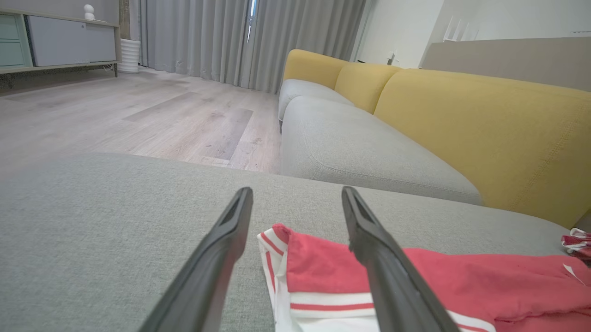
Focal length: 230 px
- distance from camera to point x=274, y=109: 2.51 metres.
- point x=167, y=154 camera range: 1.11 metres.
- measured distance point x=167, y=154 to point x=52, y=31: 1.44 metres.
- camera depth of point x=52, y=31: 1.46 metres.
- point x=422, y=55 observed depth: 1.63 metres.
